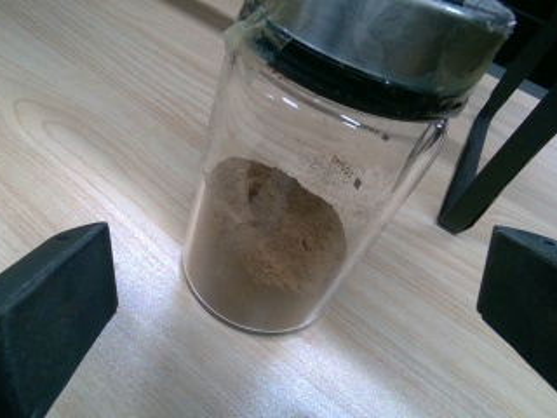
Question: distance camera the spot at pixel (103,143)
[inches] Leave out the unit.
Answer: 6.8

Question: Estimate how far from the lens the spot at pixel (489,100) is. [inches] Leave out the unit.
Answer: 13.1

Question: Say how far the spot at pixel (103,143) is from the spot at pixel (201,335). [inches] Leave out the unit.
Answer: 4.1

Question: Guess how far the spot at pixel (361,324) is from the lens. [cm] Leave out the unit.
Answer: 14.5

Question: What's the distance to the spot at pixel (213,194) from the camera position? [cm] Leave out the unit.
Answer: 10.3

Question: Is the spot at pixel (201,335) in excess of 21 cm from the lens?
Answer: No.

